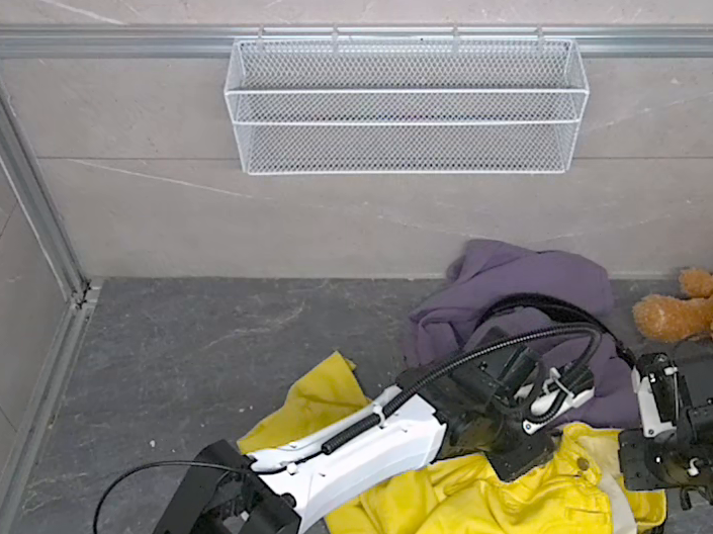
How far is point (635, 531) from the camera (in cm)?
87.2
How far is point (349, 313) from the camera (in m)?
1.190
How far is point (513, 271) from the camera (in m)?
1.201
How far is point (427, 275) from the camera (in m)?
1.261
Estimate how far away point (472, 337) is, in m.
1.090
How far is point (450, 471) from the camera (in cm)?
94.3
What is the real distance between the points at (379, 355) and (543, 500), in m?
0.362
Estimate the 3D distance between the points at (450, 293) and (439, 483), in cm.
36.2
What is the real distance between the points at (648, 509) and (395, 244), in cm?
56.2
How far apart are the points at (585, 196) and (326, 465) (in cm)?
75.5
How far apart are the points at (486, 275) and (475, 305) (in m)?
0.063
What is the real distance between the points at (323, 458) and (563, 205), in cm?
75.0
